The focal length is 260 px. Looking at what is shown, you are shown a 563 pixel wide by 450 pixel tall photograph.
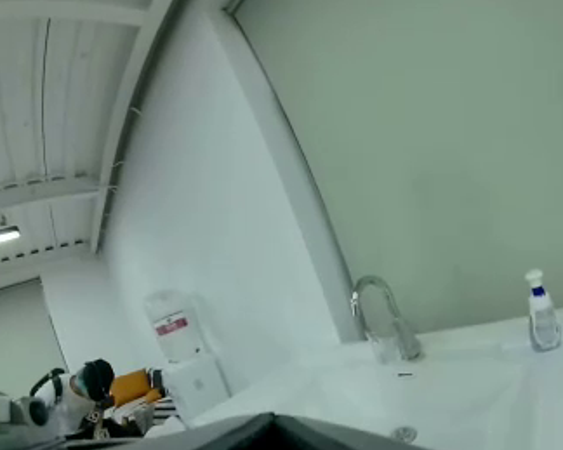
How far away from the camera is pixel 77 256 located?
3471mm

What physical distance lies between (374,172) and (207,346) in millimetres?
1403

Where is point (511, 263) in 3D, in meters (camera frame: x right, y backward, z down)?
(0.637, -0.590, 0.071)

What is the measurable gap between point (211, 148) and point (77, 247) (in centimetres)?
365.7

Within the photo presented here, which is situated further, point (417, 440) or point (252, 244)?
point (252, 244)

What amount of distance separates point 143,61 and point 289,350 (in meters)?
1.848

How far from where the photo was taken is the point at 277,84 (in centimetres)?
113.7

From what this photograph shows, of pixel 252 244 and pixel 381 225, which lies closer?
pixel 381 225

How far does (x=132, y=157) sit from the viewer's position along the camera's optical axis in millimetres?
2062

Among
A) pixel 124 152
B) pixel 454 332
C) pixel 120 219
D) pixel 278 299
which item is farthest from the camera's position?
pixel 120 219

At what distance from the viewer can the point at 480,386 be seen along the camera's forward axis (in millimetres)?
413

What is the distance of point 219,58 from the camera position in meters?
1.143

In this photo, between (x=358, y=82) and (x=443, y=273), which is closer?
(x=443, y=273)

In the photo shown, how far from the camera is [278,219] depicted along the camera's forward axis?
3.232ft

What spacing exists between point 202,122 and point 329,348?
3.847 ft

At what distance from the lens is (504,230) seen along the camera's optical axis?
0.606m

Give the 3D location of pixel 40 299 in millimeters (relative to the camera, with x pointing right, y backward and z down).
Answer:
(-3532, -2954, 876)

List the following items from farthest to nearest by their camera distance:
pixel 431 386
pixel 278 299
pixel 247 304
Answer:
pixel 247 304
pixel 278 299
pixel 431 386

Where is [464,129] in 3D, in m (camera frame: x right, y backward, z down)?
(0.511, -0.672, -0.296)

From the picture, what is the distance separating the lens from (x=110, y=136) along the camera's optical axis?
193.6cm

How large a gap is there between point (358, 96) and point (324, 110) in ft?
0.481

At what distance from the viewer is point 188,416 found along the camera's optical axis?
124.3 centimetres

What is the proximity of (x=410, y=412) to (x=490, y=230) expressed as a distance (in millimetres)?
543
